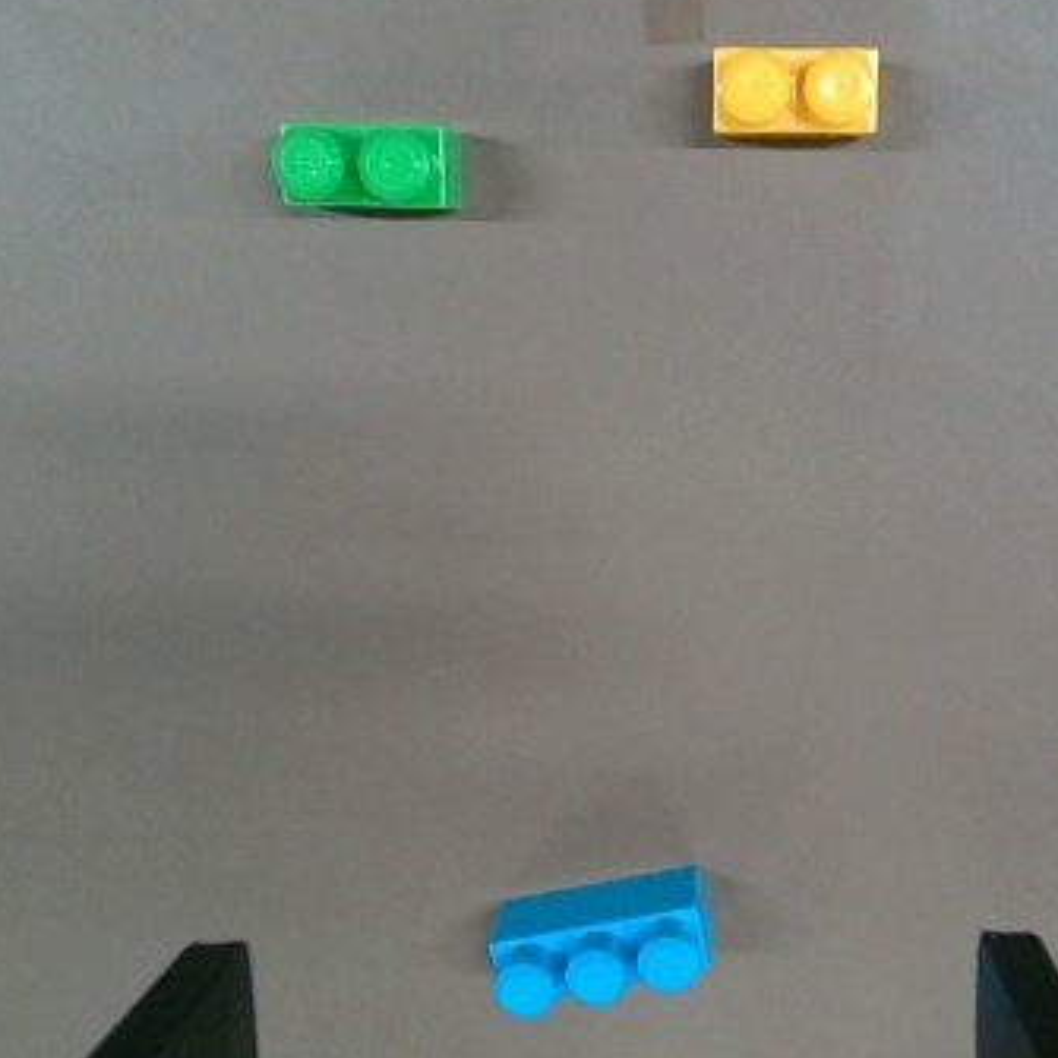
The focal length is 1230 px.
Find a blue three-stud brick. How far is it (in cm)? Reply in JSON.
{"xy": [598, 939], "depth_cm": 54.2}
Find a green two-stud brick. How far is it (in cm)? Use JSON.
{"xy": [367, 162], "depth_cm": 45.7}
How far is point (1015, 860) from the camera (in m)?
0.573
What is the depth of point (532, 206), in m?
0.506
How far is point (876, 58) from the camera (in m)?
0.466
